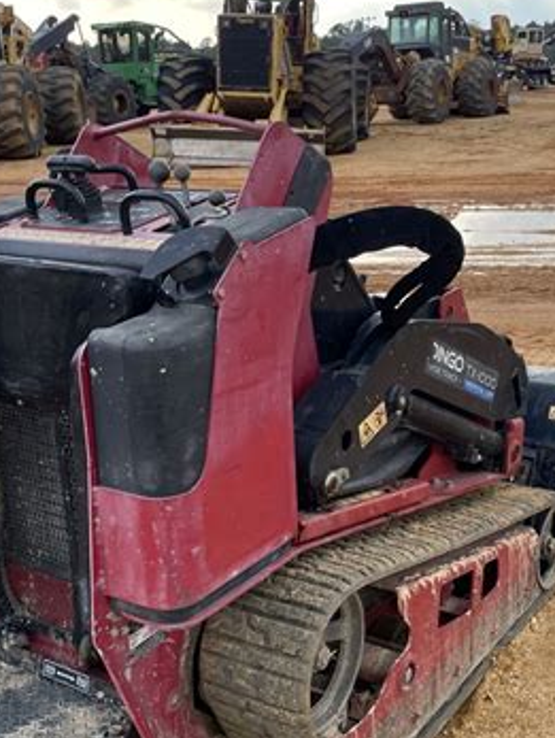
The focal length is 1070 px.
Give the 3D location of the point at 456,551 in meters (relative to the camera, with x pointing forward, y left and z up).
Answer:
(3.55, -0.59, -0.61)

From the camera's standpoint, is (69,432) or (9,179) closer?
(69,432)

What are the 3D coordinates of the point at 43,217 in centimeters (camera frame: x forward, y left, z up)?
(330, 72, 46)

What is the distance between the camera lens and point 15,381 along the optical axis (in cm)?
296

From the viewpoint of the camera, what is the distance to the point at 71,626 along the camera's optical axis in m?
3.14

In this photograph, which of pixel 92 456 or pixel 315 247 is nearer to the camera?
pixel 92 456

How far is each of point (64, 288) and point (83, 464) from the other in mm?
462

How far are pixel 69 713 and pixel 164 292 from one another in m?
1.27

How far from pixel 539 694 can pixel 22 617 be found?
179cm

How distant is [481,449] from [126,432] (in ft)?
6.48

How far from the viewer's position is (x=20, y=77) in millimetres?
17795

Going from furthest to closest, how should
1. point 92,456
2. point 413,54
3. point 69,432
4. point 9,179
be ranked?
point 413,54
point 9,179
point 69,432
point 92,456

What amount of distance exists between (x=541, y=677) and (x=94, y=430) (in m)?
2.15

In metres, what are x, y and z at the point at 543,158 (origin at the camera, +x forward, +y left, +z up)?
(17.70, -4.39, 3.48)

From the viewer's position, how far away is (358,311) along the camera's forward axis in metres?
3.99

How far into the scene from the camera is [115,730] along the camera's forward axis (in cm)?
285

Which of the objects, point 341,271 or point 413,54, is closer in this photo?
point 341,271

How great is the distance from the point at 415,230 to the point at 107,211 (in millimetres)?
1037

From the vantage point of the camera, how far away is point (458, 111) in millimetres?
26386

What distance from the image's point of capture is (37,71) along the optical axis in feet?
68.8

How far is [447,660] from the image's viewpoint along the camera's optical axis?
11.2 feet

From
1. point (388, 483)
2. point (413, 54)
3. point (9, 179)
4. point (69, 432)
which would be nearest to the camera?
point (69, 432)

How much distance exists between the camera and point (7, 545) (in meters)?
3.22
